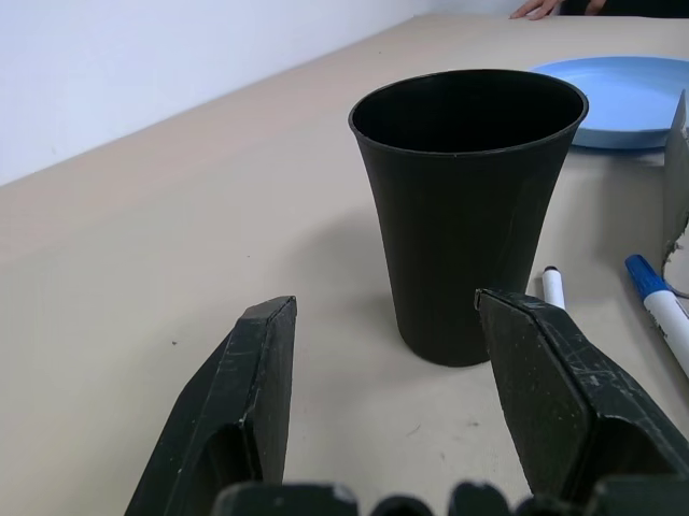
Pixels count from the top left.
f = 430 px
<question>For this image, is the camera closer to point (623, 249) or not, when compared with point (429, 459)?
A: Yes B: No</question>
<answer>B</answer>
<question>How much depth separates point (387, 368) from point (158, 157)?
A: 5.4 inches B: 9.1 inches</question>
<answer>B</answer>
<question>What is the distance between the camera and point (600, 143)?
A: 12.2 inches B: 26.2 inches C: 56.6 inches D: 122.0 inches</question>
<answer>A</answer>
